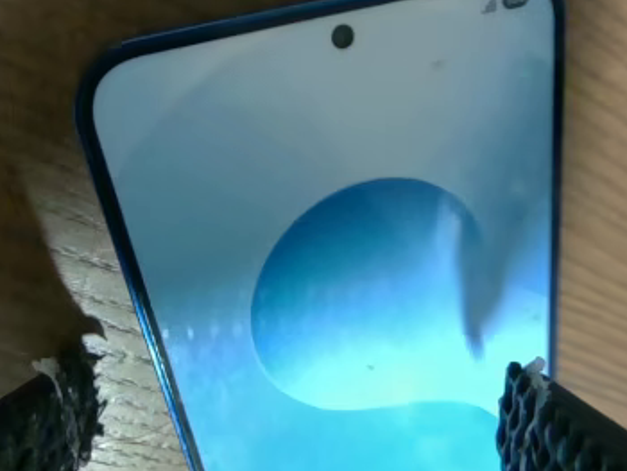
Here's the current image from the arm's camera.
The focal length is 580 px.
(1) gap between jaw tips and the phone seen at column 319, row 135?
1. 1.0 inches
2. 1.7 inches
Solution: 2
